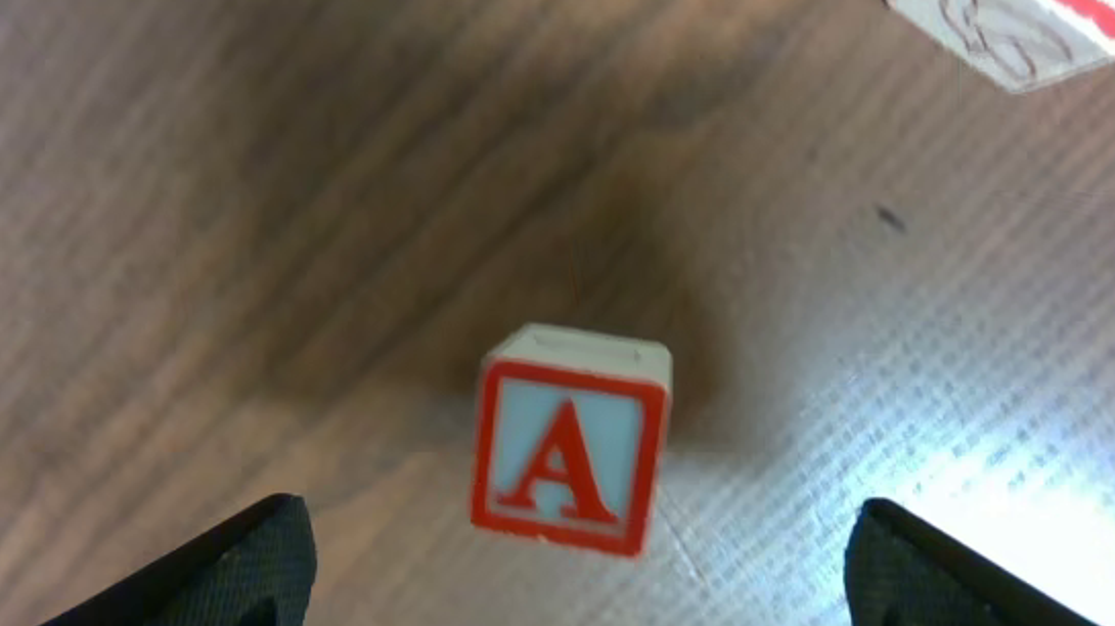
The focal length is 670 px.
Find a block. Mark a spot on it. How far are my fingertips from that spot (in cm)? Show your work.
Where the fingertips would meet: at (567, 532), depth ≈ 9.5 cm
Block: at (575, 385), depth ≈ 10.4 cm
Forward = object depth - fingertip depth = 10.4 - 9.5 = 0.9 cm
Right of the fingertips ≈ 0.1 cm
Down from the fingertips ≈ -2.0 cm
Straight-line distance = sqrt(forward^2 + right^2 + down^2) = sqrt(0.9^2 + 0.1^2 + (-2.0)^2) = 2.2 cm
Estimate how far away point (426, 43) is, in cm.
13.1
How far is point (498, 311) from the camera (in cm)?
13.5
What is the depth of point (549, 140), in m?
0.130
